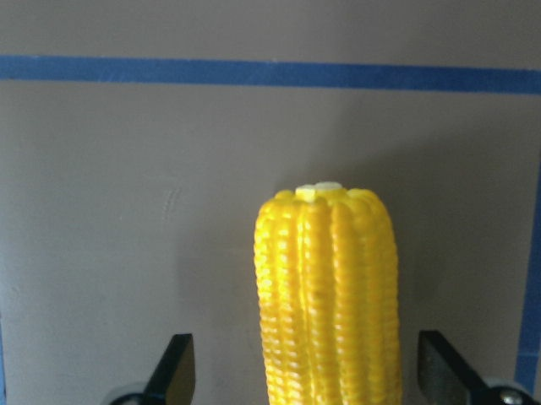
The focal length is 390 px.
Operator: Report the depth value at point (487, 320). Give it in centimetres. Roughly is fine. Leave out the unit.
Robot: 17
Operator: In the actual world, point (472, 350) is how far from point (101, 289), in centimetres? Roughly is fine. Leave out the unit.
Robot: 16
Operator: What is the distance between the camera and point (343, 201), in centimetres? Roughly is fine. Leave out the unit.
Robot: 13
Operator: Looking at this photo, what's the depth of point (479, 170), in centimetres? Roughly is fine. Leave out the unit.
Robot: 16
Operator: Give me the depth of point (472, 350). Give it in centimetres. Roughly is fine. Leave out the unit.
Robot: 17
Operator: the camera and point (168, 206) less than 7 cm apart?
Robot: No.
